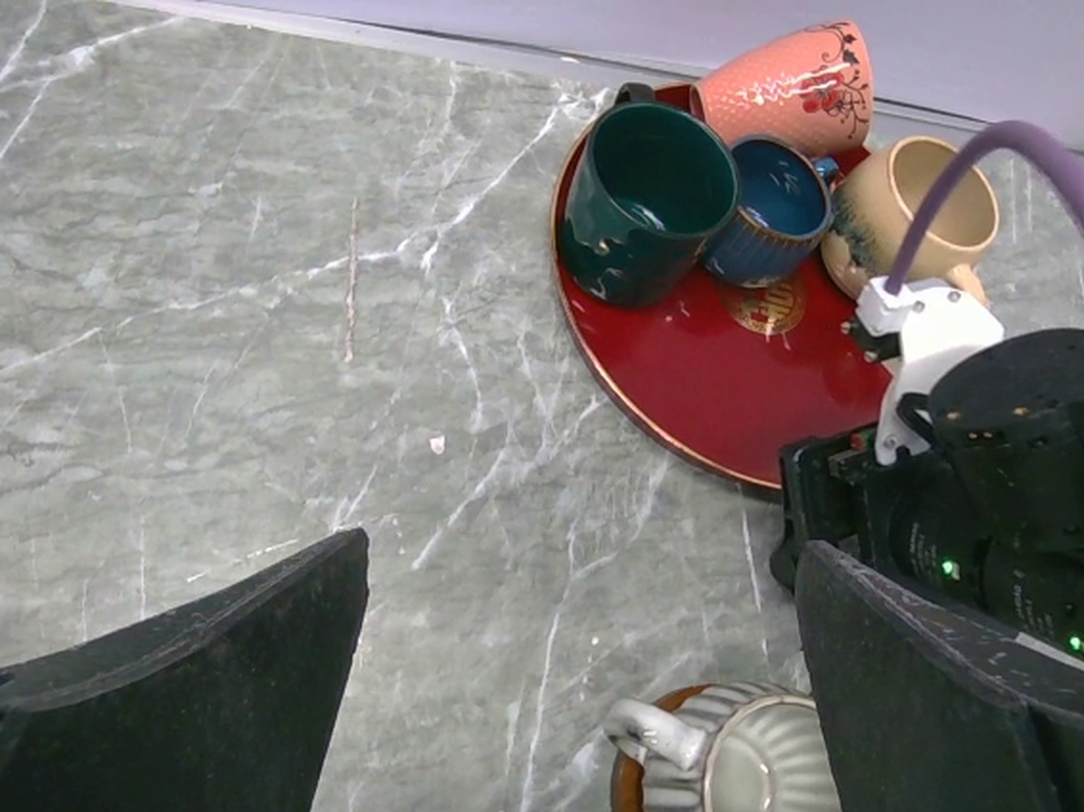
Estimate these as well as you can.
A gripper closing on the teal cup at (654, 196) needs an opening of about 81 mm.
